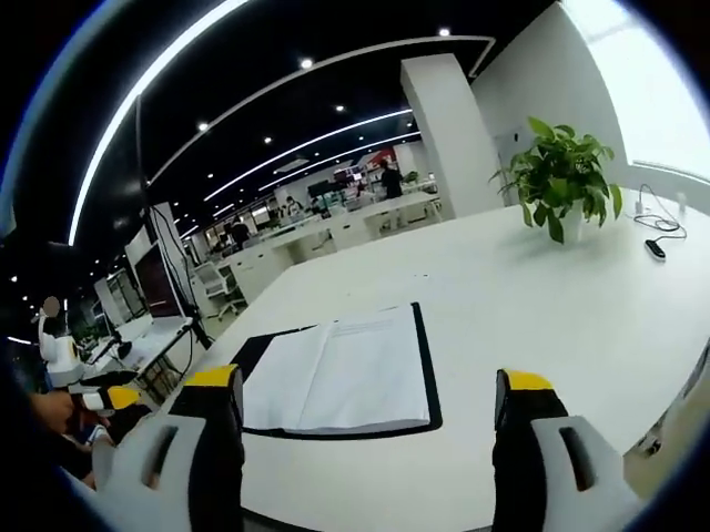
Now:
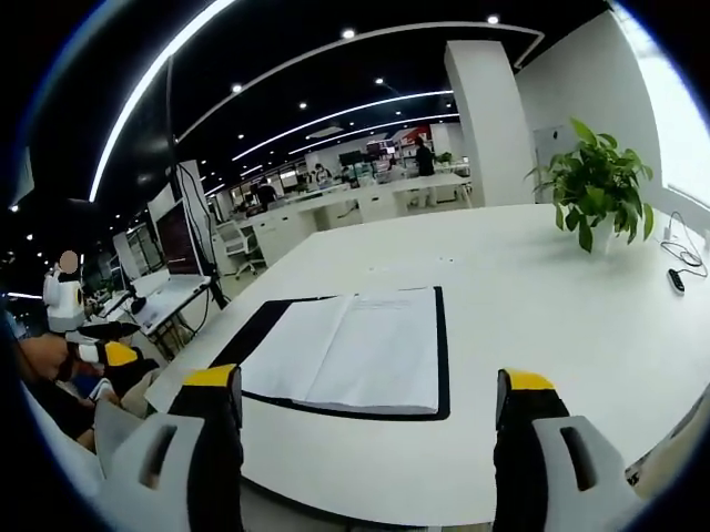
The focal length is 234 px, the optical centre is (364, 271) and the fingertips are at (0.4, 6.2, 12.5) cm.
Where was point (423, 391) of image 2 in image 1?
[413, 404]
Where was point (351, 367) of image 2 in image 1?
[338, 391]
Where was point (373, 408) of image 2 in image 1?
[365, 427]
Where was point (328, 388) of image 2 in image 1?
[318, 414]
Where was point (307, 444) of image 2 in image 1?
[305, 471]
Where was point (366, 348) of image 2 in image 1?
[351, 371]
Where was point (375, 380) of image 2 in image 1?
[364, 401]
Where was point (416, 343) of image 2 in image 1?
[400, 359]
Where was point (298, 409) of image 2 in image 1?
[291, 438]
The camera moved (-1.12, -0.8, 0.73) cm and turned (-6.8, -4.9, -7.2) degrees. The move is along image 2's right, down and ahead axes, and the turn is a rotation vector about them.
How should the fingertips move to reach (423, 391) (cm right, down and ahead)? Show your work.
Same point in image 1: (413, 404)
Lens distortion: too large to triangulate
Depth by eye: about 27.0 cm
Right of the camera: about 7.7 cm
Down from the camera: about 15.5 cm
Offset = (right, down, depth) - fingertips = (7.7, 15.5, 27.0) - (0.4, 6.2, 12.5) = (7.3, 9.3, 14.5) cm
Between the fingers? no
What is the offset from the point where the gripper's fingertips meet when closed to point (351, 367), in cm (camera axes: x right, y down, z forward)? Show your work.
Same point in image 1: (338, 391)
Lens distortion: too large to triangulate
Depth by eye: about 34.4 cm
Right of the camera: about -2.1 cm
Down from the camera: about 14.9 cm
Offset = (right, down, depth) - fingertips = (-2.1, 14.9, 34.4) - (0.4, 6.2, 12.5) = (-2.5, 8.7, 21.9) cm
Between the fingers? no
